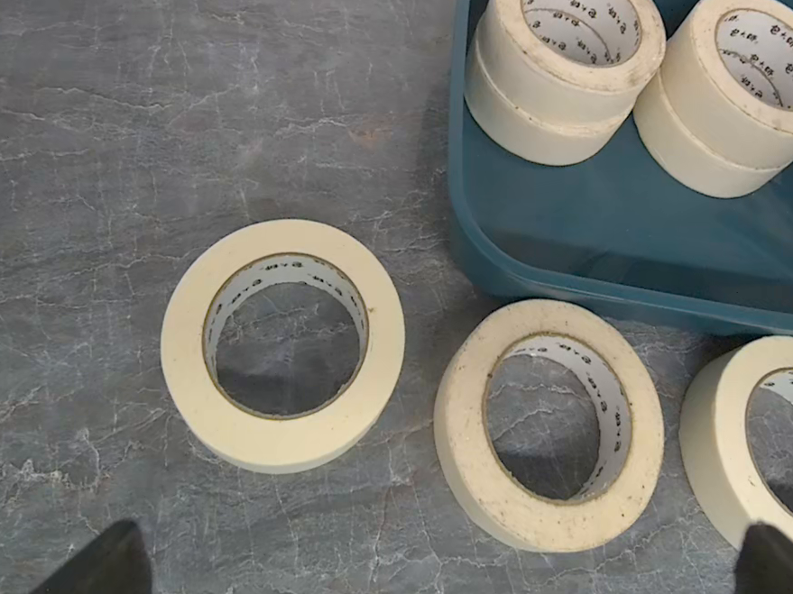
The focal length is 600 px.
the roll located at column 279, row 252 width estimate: 11.5 cm.
